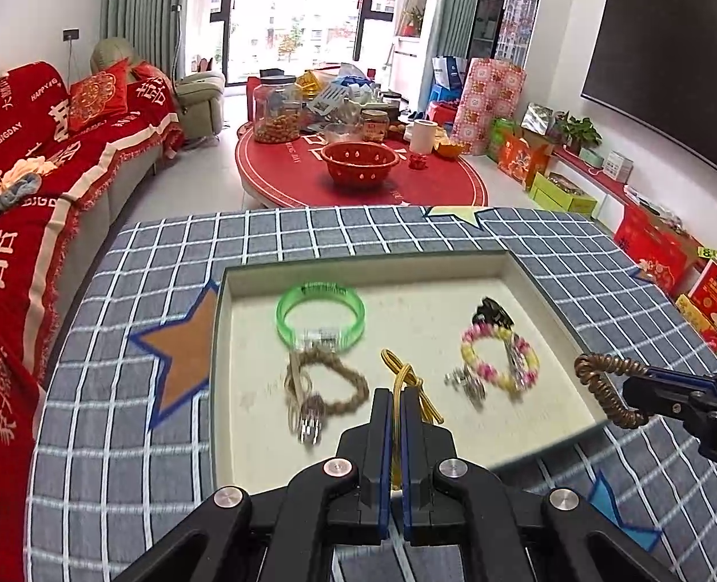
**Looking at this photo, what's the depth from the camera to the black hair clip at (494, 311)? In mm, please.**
300 mm

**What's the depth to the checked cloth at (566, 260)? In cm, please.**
42.0 cm

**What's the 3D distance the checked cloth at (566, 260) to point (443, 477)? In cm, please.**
44.6 cm

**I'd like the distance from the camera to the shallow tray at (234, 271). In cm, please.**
30.3 cm

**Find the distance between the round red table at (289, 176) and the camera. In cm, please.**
82.9 cm

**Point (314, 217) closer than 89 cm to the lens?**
Yes

